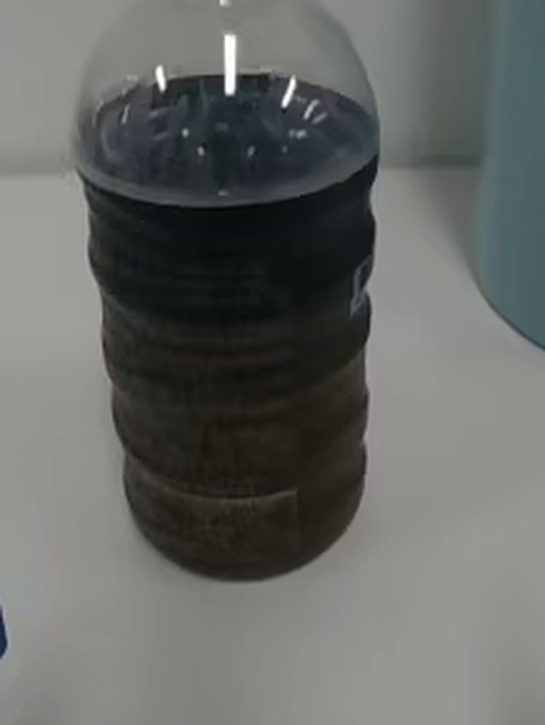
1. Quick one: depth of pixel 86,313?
0.378 metres.
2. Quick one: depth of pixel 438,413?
0.326 metres.
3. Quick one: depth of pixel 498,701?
0.236 metres.
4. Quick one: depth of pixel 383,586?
0.269 metres.
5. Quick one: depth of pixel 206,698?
0.242 metres.
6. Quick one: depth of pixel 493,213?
0.353 metres.
